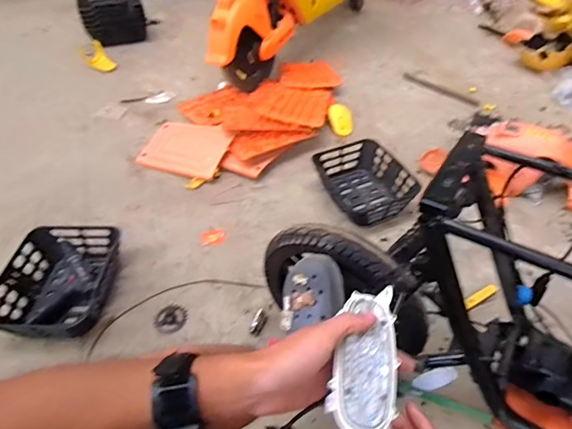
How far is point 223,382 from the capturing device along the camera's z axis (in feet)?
1.12

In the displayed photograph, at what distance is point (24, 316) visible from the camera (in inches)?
44.36

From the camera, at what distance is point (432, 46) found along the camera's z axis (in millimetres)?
2297

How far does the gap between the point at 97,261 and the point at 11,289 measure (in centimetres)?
21.2

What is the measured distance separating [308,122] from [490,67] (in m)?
1.15

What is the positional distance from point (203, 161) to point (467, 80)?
53.10 inches

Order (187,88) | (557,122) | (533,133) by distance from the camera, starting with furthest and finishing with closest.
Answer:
1. (187,88)
2. (557,122)
3. (533,133)

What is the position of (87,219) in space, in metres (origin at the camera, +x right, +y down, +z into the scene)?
(-0.654, 0.018, 1.396)

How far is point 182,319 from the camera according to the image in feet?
3.66

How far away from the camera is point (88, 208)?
142.6 cm

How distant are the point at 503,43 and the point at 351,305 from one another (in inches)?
94.07

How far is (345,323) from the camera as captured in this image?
356 mm

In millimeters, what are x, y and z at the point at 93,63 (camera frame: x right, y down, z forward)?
(-987, -775, 2168)

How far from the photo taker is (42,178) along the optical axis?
152.2 centimetres

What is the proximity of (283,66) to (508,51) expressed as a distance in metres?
1.25

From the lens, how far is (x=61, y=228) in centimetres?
125.5

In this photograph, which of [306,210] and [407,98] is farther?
[407,98]

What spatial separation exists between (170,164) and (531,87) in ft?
5.60

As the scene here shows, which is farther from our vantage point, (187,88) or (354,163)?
(187,88)

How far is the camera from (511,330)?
743 mm

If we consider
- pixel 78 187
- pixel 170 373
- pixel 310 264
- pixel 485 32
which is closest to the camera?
pixel 170 373

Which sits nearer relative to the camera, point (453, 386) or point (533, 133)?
point (453, 386)

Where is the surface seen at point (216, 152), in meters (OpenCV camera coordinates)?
(-0.261, -0.236, 1.573)
